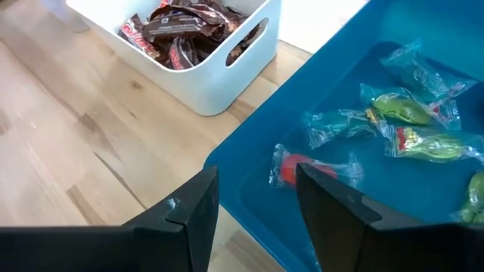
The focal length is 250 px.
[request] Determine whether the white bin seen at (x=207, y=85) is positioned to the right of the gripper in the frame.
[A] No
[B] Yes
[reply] A
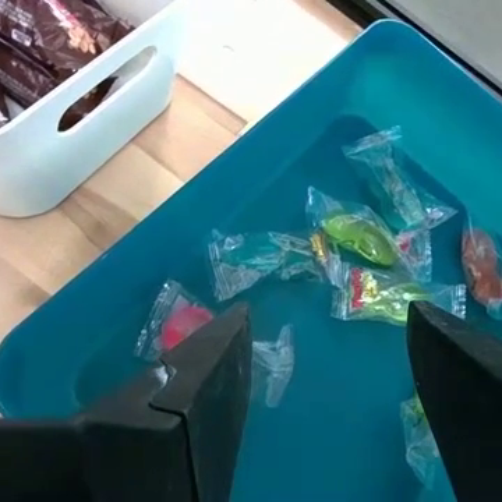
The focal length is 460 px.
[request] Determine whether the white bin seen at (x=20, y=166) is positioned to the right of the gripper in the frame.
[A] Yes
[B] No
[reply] B
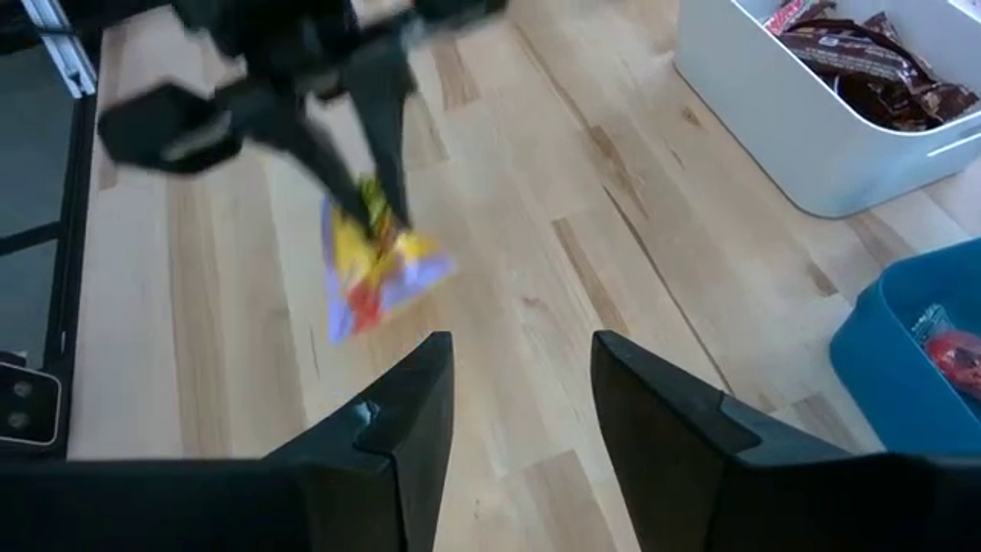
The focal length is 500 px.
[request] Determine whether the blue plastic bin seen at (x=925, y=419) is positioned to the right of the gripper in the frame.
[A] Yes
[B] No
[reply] A
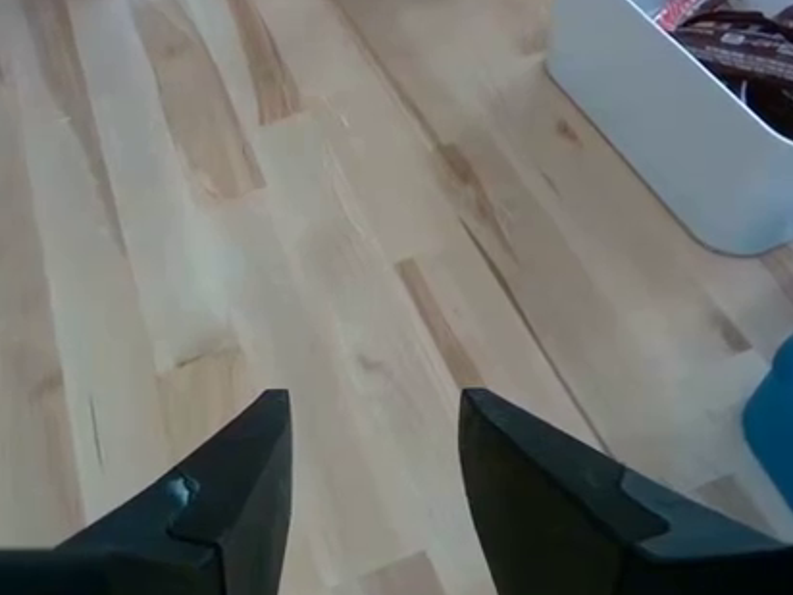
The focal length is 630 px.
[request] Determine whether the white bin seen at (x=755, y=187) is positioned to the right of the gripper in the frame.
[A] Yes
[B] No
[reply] A
